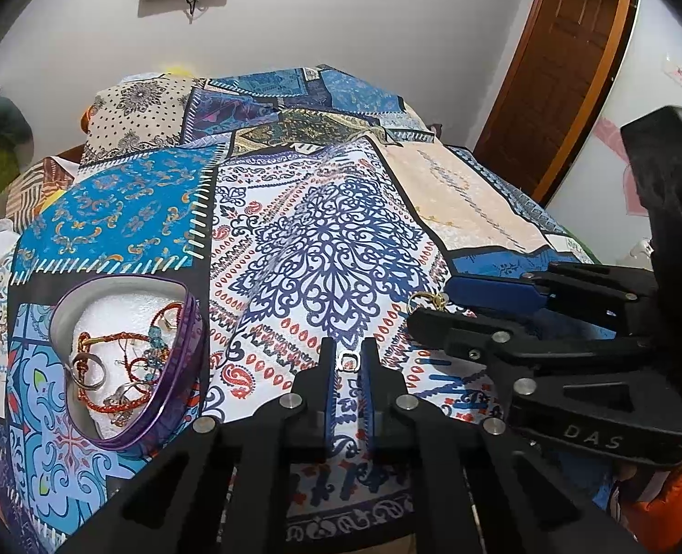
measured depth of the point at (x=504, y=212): 10.8 in
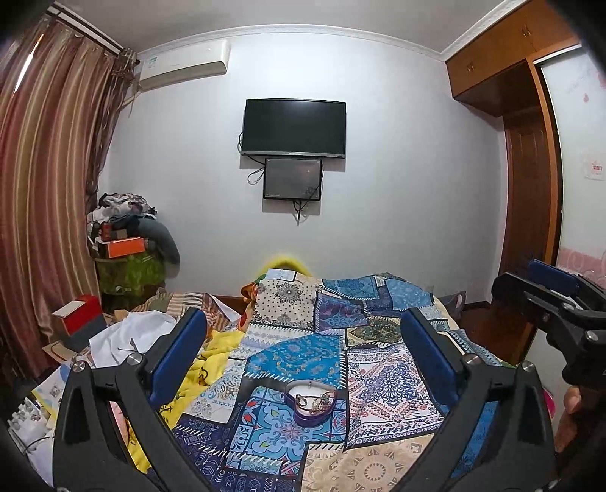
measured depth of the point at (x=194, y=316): 4.0 in
